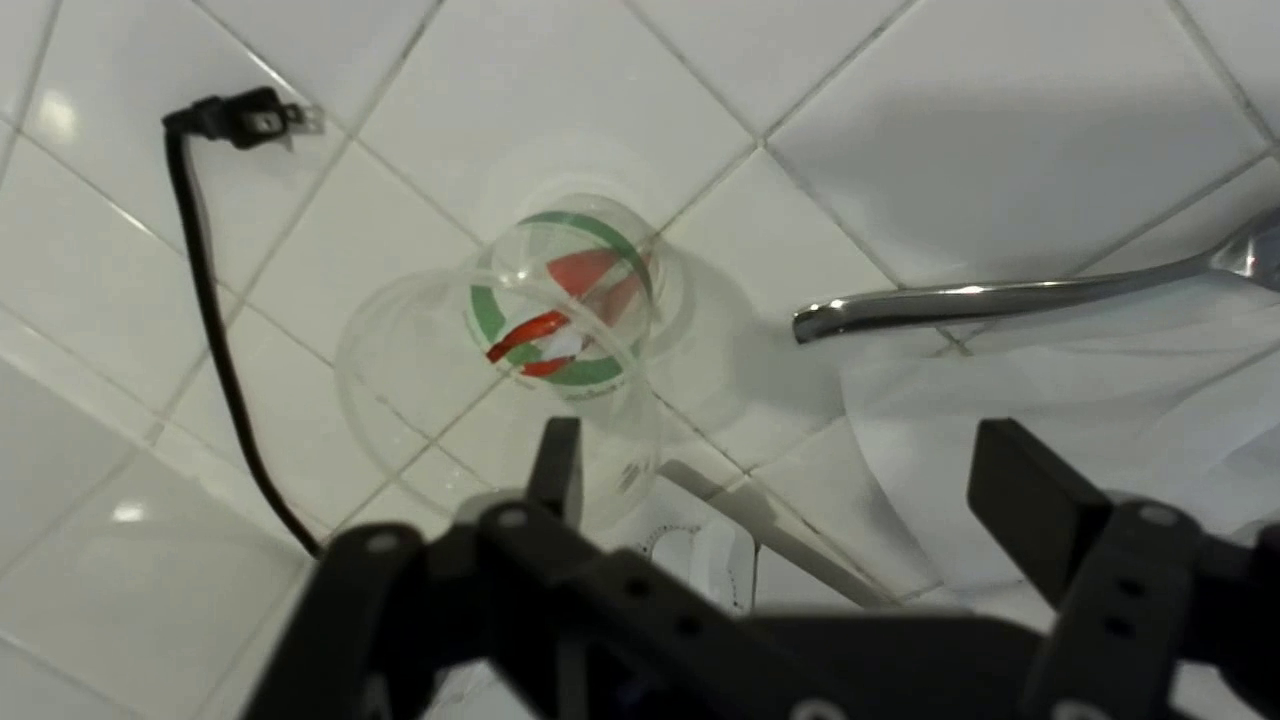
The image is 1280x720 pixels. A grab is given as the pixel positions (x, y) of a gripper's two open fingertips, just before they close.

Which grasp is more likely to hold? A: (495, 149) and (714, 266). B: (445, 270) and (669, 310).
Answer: B

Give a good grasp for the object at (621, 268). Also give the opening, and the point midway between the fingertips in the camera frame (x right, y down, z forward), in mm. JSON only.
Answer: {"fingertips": [[458, 231], [667, 355]], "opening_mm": 86, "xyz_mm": [-28, -24, 263]}

